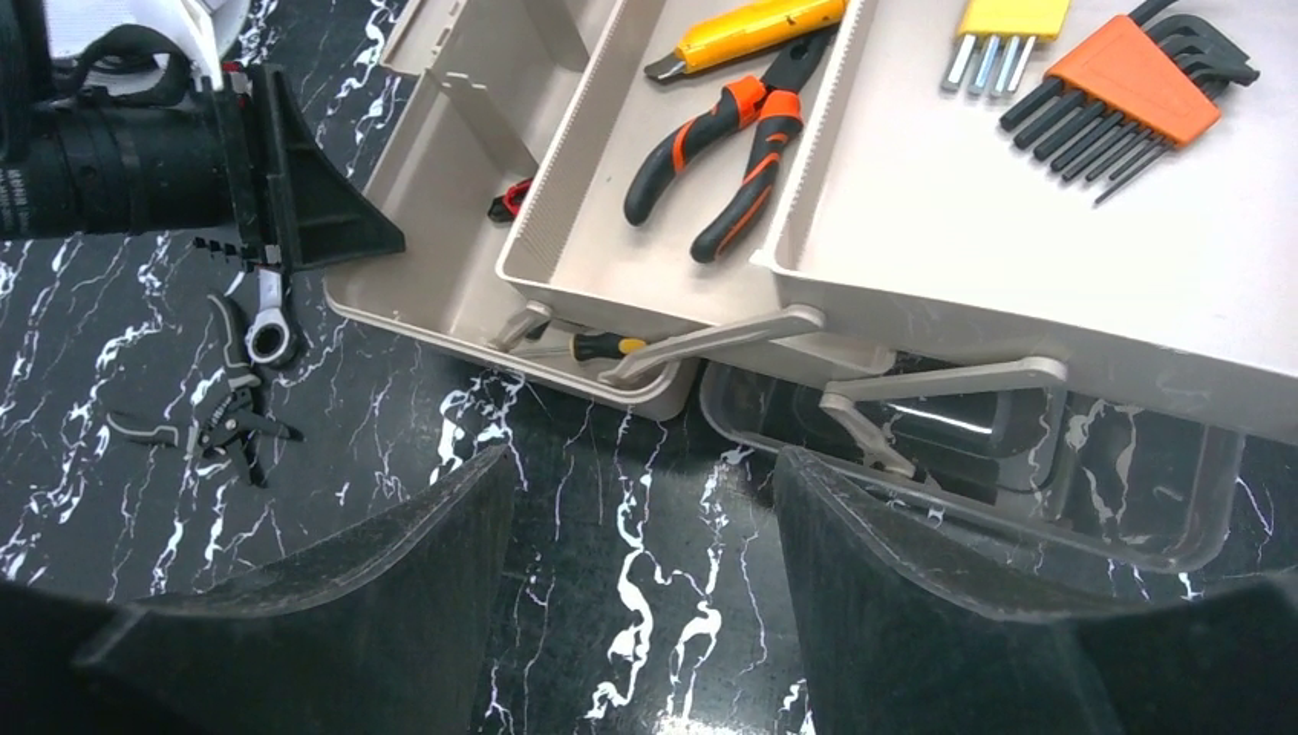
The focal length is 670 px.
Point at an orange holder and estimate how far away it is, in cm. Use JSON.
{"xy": [1115, 68], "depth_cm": 22.4}
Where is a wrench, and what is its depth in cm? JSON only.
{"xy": [273, 340], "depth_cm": 50.6}
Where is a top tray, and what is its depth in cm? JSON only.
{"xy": [931, 238], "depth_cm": 22.6}
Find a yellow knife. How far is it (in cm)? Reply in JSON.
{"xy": [746, 39], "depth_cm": 32.3}
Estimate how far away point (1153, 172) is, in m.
0.218
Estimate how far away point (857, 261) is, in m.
0.228
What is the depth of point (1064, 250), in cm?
21.6
